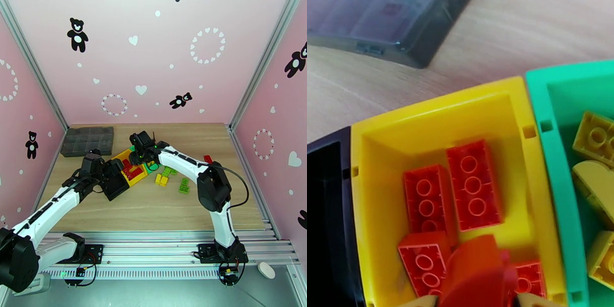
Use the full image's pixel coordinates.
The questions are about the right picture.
### Give the horizontal offset in the image from the fingertips to the yellow bin at 427,132.
About 0.033 m to the left, I think.

### Figure out if the end effector must move up or down in its own image frame to point at the yellow bin at 427,132.
The gripper should go up.

### Approach-axis distance from fingertips to the yellow bin at 427,132, please.
0.118 m in the pointing direction.

